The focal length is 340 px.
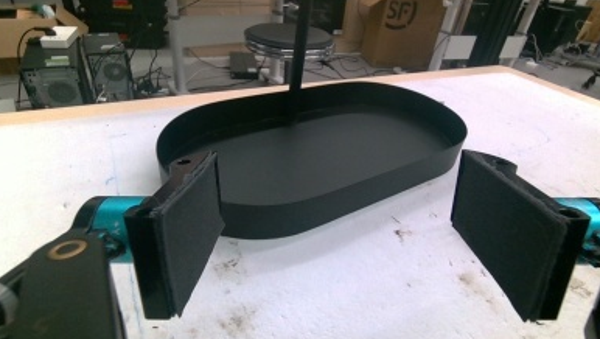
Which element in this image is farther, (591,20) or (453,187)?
(591,20)

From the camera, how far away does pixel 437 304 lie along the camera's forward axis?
195mm

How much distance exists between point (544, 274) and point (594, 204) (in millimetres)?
24

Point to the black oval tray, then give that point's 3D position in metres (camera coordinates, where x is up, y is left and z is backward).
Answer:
(313, 164), at (0.005, -0.012, -0.302)

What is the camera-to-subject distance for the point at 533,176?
1.051ft

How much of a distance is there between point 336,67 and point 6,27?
1909 millimetres

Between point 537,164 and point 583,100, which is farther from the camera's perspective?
point 583,100

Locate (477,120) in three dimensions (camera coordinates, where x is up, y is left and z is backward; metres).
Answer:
(0.062, -0.224, -0.418)

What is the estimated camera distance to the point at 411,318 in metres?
0.19

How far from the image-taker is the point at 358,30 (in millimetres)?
2803

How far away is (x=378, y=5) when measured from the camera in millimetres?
2502

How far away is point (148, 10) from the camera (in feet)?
7.62

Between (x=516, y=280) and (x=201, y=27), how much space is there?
1864 millimetres

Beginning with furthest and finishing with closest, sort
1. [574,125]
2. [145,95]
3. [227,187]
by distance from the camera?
[145,95], [574,125], [227,187]

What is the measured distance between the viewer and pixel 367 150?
1.087 ft

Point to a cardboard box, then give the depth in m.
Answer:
[394,16], 2.445 m

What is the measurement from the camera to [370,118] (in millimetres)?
389

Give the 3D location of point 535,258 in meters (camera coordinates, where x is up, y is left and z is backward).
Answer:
(-0.019, -0.051, -0.071)

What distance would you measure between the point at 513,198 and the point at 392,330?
13.0 cm
